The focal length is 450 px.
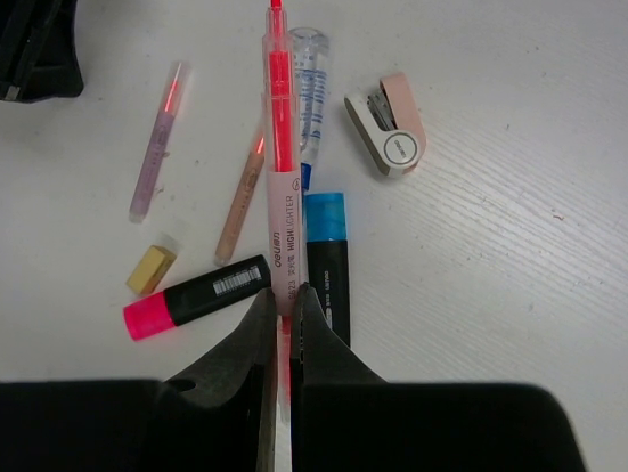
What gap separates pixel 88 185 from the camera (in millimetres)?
331

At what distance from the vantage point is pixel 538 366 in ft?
0.950

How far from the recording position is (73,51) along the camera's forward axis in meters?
0.300

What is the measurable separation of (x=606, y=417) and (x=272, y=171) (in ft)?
0.936

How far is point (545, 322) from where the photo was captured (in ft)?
0.958

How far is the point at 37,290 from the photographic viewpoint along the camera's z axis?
1.072ft

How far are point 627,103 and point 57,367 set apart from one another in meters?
0.437

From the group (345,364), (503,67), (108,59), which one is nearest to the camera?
(345,364)

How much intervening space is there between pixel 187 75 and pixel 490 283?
0.261 m

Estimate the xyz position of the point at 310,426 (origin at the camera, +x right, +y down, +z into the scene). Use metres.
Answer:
(0.000, 0.014, 0.032)

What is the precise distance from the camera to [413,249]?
305mm

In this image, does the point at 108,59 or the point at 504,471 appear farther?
the point at 108,59

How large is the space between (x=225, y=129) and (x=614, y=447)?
0.331 metres

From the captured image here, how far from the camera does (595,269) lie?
0.960 ft

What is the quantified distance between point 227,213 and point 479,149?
179 millimetres

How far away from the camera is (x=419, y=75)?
316 millimetres

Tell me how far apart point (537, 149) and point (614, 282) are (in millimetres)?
99

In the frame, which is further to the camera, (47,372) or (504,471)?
(47,372)

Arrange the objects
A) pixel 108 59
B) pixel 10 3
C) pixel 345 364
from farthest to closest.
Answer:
pixel 108 59 → pixel 10 3 → pixel 345 364

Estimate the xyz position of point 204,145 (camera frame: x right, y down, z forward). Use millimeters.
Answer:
(-79, -66, 326)

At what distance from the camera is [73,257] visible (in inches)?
12.86

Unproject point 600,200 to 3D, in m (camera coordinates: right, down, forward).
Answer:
(0.188, -0.024, 0.297)

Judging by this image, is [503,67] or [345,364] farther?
[503,67]
